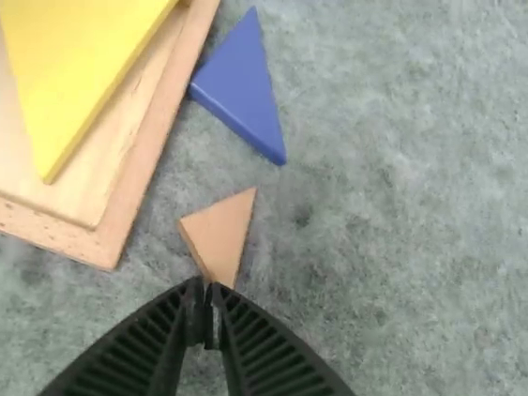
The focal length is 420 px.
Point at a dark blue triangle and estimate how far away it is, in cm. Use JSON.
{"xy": [243, 89], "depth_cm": 17.0}
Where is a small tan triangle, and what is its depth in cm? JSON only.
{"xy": [221, 235], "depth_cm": 15.6}
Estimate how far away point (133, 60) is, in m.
0.157
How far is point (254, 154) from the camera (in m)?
0.174
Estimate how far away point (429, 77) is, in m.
0.215
